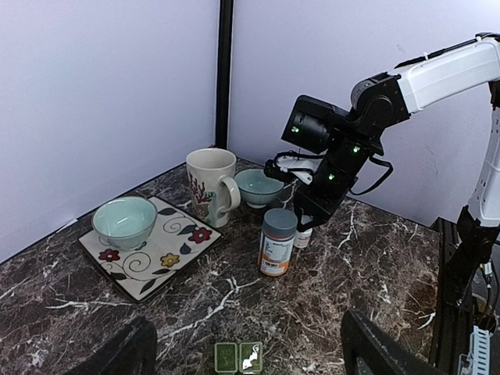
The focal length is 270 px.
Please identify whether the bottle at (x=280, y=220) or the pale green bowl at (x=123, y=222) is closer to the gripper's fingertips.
The bottle
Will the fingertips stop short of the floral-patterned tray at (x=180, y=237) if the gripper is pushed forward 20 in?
Nope
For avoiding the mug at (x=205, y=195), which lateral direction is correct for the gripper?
Right
